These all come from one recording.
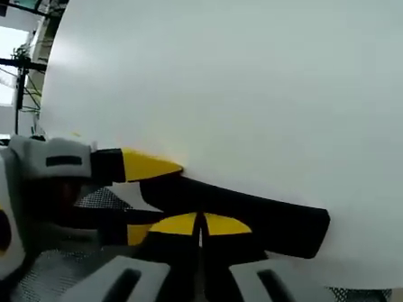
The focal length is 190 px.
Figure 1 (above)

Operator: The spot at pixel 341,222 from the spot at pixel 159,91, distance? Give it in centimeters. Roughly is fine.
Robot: I get 18 centimetres.
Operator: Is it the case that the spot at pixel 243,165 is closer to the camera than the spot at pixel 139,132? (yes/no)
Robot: yes
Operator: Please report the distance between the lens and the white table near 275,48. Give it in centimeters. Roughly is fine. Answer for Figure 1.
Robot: Roughly 11 centimetres.
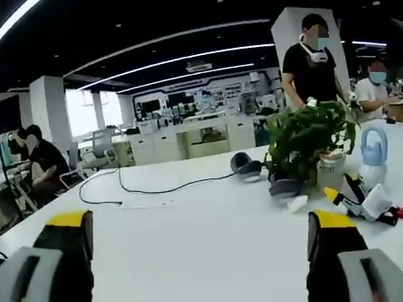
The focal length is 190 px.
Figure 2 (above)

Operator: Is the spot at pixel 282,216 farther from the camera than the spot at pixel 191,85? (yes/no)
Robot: no
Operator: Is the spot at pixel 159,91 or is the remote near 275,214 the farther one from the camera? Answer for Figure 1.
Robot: The spot at pixel 159,91.
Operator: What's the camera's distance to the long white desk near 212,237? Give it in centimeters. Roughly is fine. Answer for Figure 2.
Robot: Approximately 48 centimetres.
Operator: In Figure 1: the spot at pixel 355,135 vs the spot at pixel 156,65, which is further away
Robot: The farther one is the spot at pixel 156,65.
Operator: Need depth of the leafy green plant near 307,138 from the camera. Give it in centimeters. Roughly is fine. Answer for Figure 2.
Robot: The camera is 54 centimetres from the leafy green plant near 307,138.
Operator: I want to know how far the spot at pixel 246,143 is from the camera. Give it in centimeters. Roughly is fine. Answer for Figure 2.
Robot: Somewhere near 259 centimetres.
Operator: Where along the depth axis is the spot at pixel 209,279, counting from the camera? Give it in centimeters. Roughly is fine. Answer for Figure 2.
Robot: Around 34 centimetres.
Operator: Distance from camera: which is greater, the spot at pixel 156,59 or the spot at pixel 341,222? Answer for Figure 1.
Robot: The spot at pixel 156,59 is deeper.
